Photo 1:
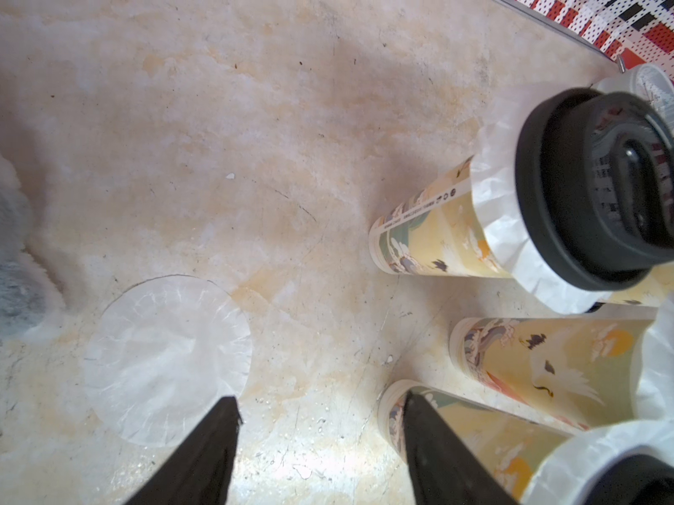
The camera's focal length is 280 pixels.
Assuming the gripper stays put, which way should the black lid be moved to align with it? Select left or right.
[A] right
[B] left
[B] left

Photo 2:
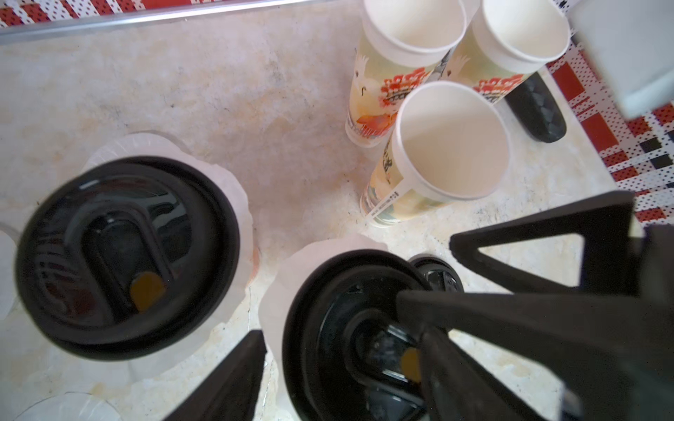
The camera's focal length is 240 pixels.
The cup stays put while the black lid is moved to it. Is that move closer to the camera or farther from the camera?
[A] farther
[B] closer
[A] farther

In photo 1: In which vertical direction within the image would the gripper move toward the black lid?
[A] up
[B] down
[A] up

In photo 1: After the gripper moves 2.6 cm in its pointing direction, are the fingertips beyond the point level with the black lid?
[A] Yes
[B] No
[B] No

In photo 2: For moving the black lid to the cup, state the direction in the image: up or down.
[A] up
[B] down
[A] up

